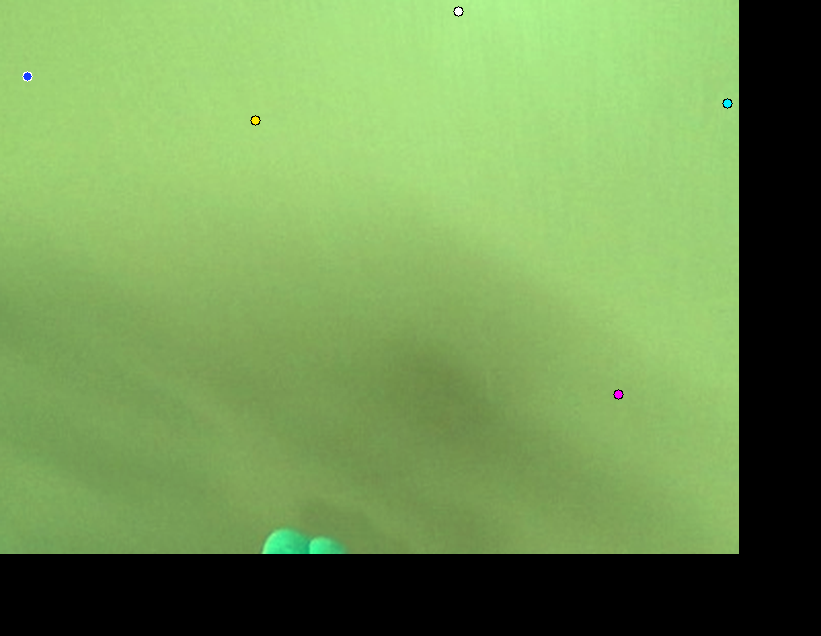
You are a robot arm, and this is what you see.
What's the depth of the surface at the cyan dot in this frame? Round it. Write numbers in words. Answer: seven inches
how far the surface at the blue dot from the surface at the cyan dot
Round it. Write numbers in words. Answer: six inches
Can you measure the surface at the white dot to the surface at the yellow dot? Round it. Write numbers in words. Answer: two inches
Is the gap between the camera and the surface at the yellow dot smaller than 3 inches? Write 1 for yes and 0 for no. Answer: 0
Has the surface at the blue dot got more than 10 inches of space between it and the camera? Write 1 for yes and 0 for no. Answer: 0
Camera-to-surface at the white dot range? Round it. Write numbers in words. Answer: seven inches
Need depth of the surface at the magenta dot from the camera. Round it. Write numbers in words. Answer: seven inches
